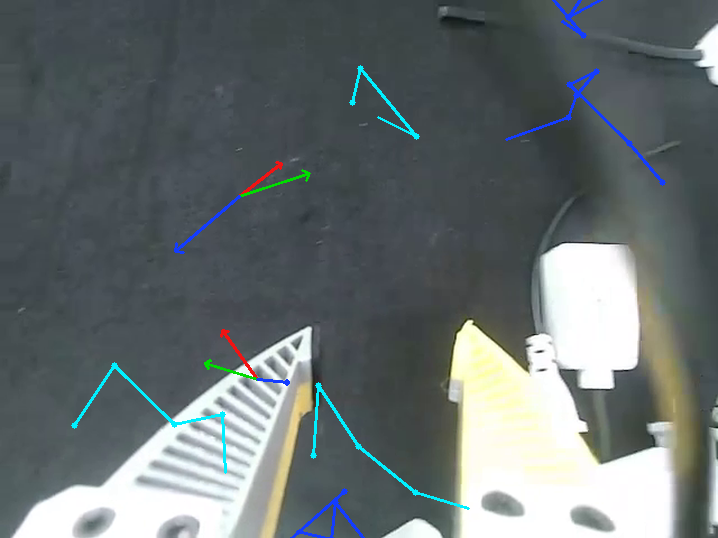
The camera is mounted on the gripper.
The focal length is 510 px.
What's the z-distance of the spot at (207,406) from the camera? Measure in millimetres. ~96 millimetres
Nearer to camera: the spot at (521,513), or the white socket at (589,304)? the spot at (521,513)
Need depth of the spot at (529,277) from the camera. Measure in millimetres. ~215 millimetres
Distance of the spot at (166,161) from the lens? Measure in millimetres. ~214 millimetres
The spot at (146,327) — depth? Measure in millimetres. ~195 millimetres
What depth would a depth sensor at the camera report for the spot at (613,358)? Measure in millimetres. ~193 millimetres
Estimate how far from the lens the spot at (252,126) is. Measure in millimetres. ~222 millimetres
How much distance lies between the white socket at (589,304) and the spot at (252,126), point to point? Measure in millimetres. ~155 millimetres
